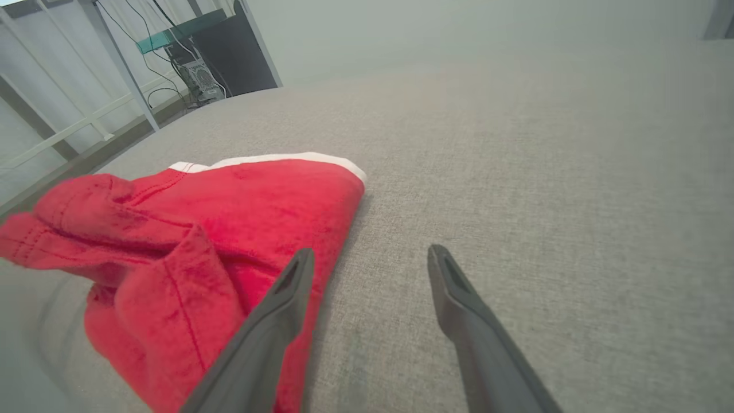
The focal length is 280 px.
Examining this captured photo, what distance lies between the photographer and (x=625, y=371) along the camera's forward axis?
9.3cm

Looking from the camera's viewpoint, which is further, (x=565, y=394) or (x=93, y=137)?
(x=93, y=137)

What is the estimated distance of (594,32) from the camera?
19.25 inches

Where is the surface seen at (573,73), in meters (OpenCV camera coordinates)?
(0.179, -0.134, 0.236)

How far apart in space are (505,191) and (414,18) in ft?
2.039

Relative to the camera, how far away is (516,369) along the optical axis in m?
0.061

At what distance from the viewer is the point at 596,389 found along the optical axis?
0.093 meters

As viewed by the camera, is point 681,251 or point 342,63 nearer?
point 681,251

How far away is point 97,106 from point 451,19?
198.8 cm

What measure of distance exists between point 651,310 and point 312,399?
0.140 m

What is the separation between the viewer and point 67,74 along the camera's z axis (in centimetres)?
142.1

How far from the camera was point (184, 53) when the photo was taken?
1090 mm

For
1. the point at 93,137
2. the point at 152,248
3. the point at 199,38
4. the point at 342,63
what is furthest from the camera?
the point at 93,137

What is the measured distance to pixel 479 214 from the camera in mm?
153

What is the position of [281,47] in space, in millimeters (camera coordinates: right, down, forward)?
(-238, -513, 783)

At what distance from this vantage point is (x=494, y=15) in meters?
0.538

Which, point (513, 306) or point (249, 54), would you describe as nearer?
point (513, 306)

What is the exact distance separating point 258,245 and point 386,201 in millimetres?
84

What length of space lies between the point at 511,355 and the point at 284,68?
0.956 m

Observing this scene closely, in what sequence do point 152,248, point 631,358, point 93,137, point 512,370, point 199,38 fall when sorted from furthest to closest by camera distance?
point 93,137 > point 199,38 > point 152,248 > point 631,358 > point 512,370

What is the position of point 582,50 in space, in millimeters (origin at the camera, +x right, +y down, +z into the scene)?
(215, -179, 270)

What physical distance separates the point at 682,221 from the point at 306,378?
0.593 ft

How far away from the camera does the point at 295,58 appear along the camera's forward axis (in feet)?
2.593
